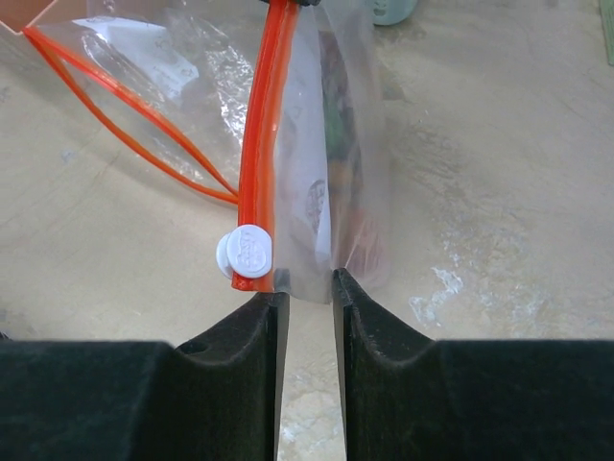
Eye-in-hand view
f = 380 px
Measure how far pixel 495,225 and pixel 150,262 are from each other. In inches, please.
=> 13.8 inches
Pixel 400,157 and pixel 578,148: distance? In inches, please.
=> 7.3 inches
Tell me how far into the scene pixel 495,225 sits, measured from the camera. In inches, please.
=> 14.7 inches
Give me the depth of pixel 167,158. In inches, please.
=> 16.1 inches
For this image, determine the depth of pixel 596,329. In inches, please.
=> 13.6 inches
